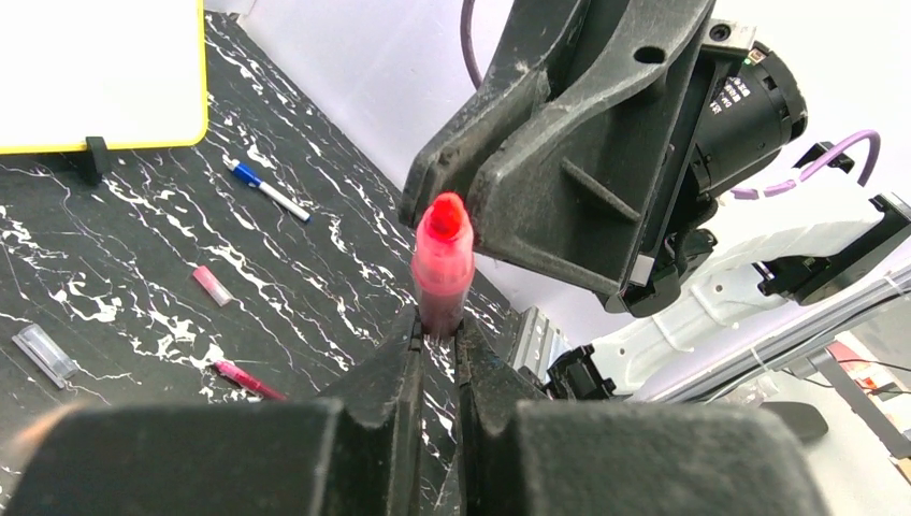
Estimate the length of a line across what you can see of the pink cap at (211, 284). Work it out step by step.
Physical size ≈ 4.2 cm
Opposite edges: (197, 268), (227, 302)
Apparent size = sqrt((227 - 197)^2 + (302 - 268)^2) = 45 px
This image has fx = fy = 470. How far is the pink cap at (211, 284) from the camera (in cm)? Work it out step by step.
Distance = focal length * physical size / apparent size = 470 * 4.2 / 45 = 43.9 cm
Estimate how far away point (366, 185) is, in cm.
74.3
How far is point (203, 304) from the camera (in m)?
0.40
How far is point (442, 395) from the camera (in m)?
0.55
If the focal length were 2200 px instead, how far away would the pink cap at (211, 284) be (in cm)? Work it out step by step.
Distance = focal length * physical size / apparent size = 2200 * 4.2 / 45 = 205.3 cm
